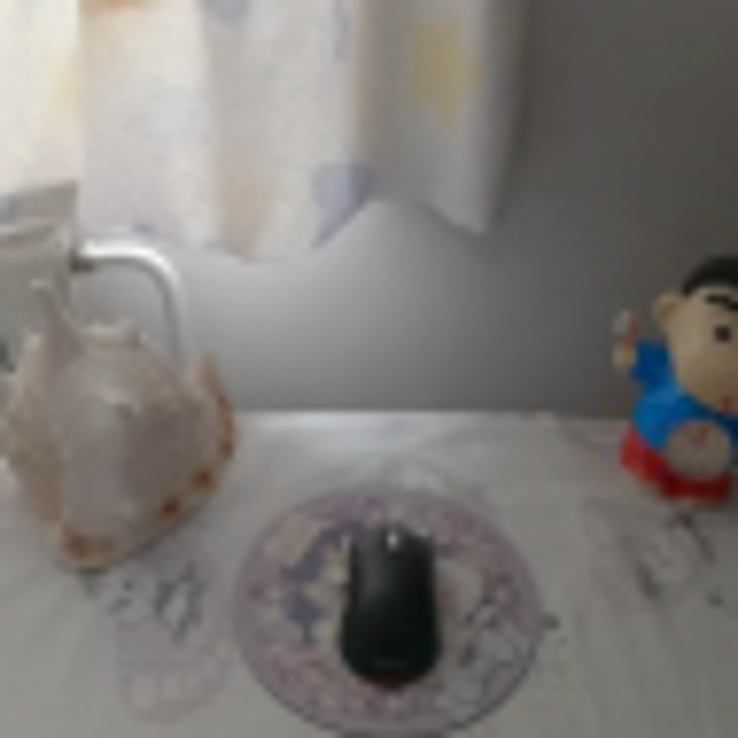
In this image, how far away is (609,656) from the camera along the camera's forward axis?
44.1 centimetres

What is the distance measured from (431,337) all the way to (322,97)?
375mm

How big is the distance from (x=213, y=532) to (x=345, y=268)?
1.308 feet

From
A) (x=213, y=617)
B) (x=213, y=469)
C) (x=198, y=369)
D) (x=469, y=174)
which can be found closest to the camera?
(x=213, y=617)

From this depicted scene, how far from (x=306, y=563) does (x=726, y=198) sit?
26.60 inches

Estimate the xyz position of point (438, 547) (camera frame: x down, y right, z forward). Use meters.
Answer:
(0.137, 0.055, 0.514)

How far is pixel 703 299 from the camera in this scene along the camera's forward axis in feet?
1.614

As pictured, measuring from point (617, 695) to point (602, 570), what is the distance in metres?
0.112

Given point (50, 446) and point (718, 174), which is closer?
point (50, 446)

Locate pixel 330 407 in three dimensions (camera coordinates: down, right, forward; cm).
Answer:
(5.1, -5.2, 91.9)

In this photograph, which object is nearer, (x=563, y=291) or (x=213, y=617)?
(x=213, y=617)

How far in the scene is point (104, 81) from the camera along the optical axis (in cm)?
57.7

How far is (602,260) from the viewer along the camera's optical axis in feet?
2.663

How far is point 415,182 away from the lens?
2.403 ft

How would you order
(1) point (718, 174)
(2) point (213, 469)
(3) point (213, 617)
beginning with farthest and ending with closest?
1. (1) point (718, 174)
2. (2) point (213, 469)
3. (3) point (213, 617)

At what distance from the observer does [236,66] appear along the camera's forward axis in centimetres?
55.1

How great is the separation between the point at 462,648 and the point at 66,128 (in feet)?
2.195

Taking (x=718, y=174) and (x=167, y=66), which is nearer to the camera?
(x=167, y=66)

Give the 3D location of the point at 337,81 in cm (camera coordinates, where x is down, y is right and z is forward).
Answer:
(-27.1, -2.6, 59.4)

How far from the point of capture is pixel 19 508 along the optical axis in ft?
1.689

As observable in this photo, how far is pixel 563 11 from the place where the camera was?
638 millimetres

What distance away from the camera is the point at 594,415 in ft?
3.080

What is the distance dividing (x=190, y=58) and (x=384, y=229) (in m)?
0.305
